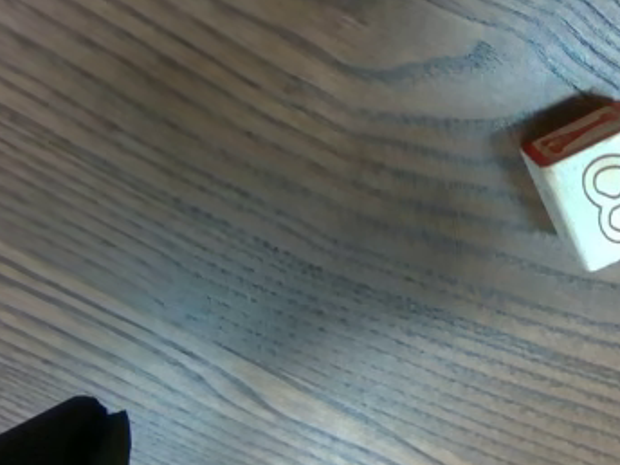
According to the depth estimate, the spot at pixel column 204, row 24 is 6.4 in from the camera.
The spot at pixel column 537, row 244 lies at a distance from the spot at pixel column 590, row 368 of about 1.9 in.
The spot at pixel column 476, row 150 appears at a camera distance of 6.4 in.
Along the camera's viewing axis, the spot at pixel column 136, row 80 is 6.7 in out.
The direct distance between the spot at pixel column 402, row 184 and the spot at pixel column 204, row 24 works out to 2.7 in.
